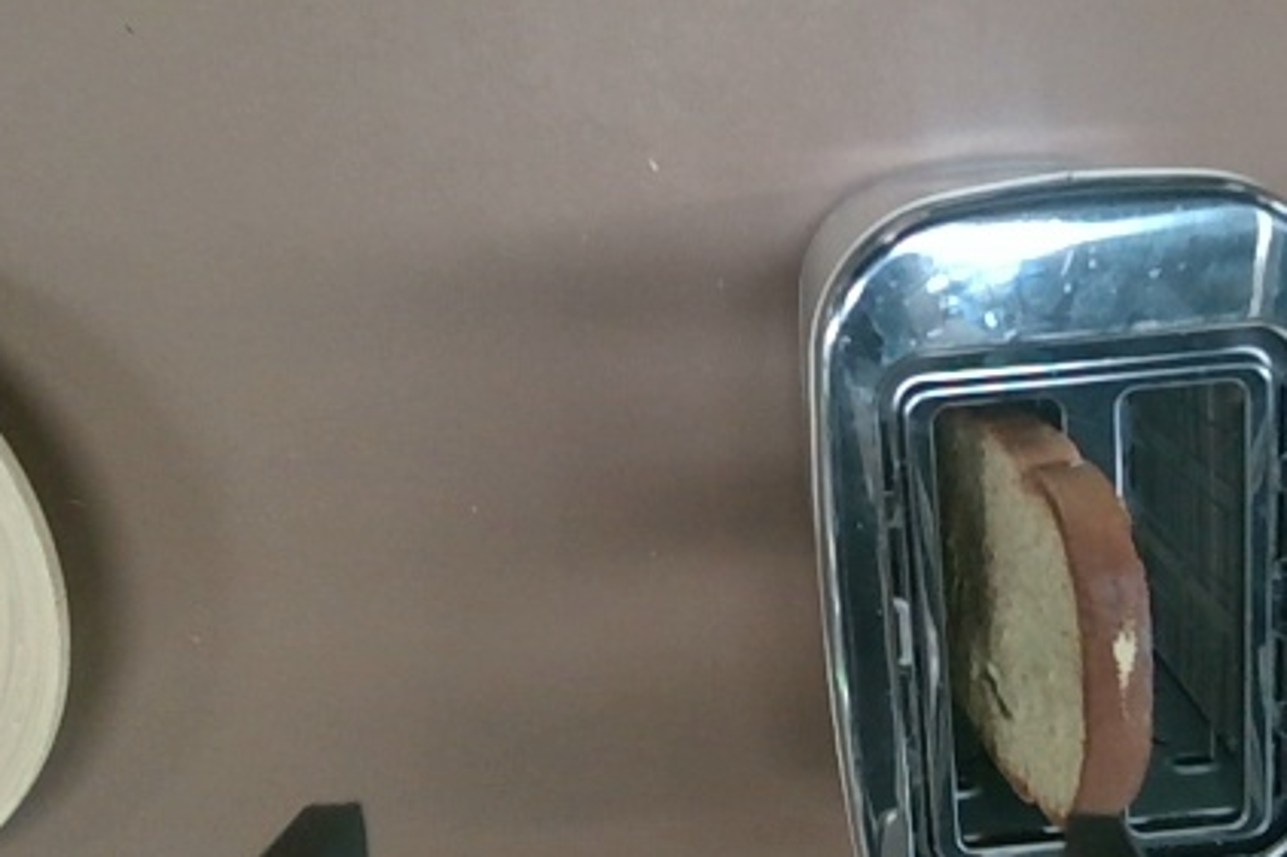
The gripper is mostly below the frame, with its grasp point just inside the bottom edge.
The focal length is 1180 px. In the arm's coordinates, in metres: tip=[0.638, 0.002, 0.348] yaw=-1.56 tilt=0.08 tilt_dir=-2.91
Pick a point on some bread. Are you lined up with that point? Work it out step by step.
Bread: pixel (1038, 559)
Spot straight below the gripper: (760, 393)
Offset right in the image ≈ 0.075 m
Offset up in the image ≈ -0.007 m
Image right, in the arm's axes = (cos(yaw), sin(yaw)) = (cos(-1.56), sin(-1.56)) = (0.011, -1.000)
Image up, in the arm's axes = (-sin(yaw), cos(yaw)) = (1.000, 0.011)
Move = offset right · image right + offset up · image up = 0.075 · (0.011, -1.000) + (-0.007) · (1.000, 0.011) = (-0.006, -0.075) m
Target = tip + move = (0.638, 0.002) + (-0.006, -0.075) = (0.632, -0.073) m
Distance to move = √((-0.006)² + (-0.075)²) = 0.075 m
Lined up (within 0.02 m)? 0.075 ≥ 0.02, so no
